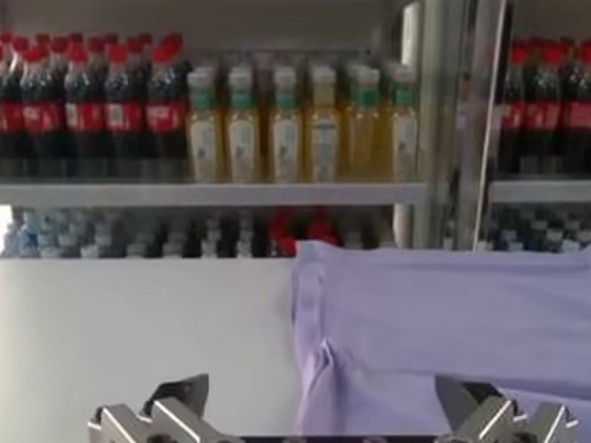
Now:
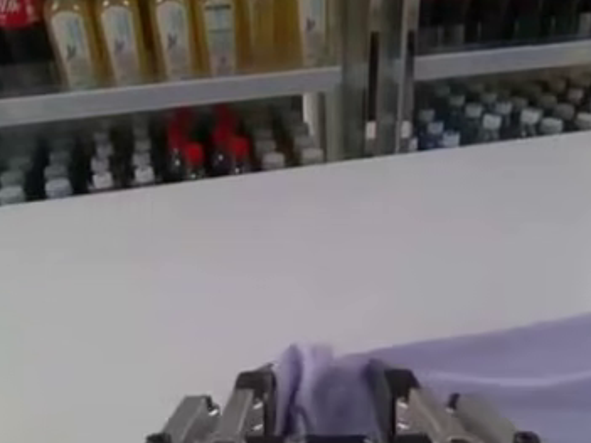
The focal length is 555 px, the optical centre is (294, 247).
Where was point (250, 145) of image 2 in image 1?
[339, 244]
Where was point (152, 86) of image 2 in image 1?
[261, 186]
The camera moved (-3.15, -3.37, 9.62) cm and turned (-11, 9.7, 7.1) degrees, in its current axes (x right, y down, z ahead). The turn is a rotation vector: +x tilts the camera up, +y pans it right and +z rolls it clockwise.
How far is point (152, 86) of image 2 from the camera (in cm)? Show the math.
In image 1: (261, 186)
Lens distortion: small
Corrected for the turn = (261, 186) rotated by (11, -9.7, -7.1) degrees = (147, 82)
Disparity in x = 147 − 152 = -5 px, too small to triangulate
Depth by eye ≈ 83.4 cm
